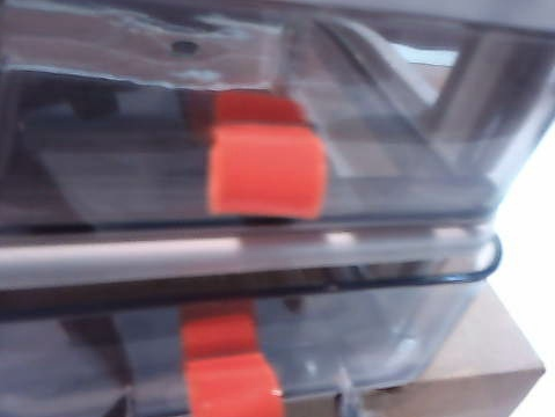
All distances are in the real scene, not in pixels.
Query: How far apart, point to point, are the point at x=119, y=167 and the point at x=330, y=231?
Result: 4.3 cm
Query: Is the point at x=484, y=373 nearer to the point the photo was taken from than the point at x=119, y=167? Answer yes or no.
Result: no
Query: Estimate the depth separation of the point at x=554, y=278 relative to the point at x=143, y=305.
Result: 25.8 cm
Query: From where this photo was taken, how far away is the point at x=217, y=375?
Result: 10.8 cm
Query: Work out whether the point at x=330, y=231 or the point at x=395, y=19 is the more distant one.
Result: the point at x=330, y=231
